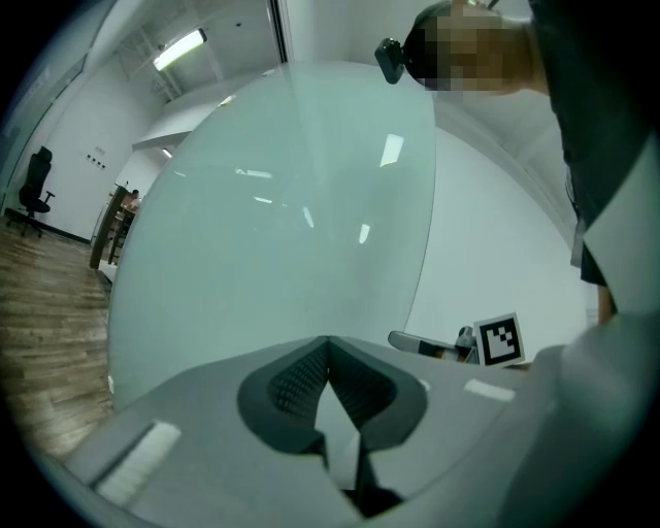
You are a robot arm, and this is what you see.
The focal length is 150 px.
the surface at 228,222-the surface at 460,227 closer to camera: the surface at 228,222
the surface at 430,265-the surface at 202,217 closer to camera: the surface at 202,217
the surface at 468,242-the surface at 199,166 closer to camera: the surface at 199,166
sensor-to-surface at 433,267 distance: 45 centimeters
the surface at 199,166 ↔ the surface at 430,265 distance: 77 centimeters
